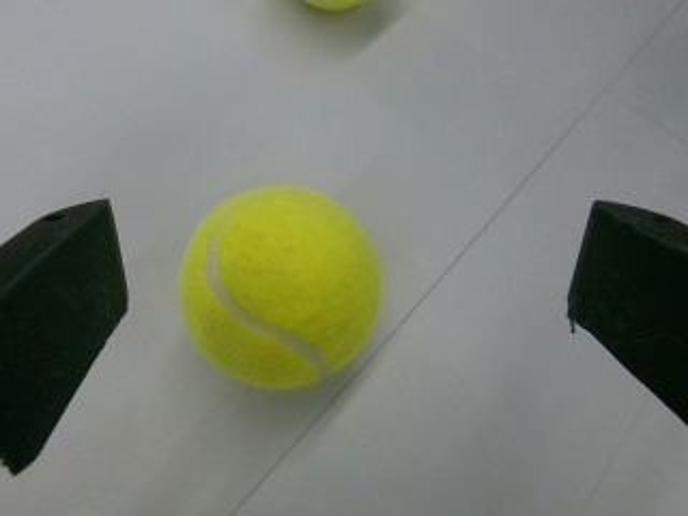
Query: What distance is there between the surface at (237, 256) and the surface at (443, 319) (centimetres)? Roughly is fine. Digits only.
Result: 10
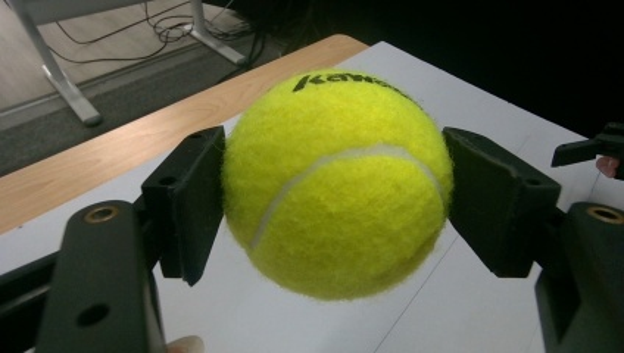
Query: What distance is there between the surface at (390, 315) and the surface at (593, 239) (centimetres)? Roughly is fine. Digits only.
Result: 23
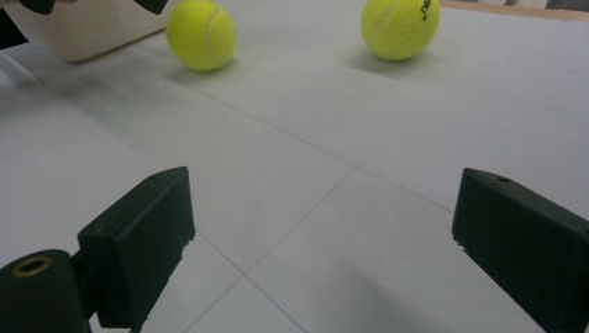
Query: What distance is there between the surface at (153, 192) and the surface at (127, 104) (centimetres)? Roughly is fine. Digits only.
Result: 25
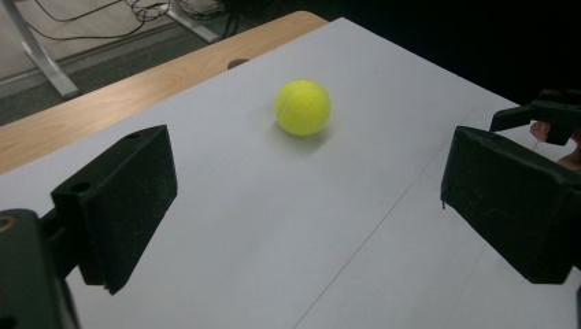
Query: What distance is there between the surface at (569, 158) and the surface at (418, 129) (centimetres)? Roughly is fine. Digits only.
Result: 16
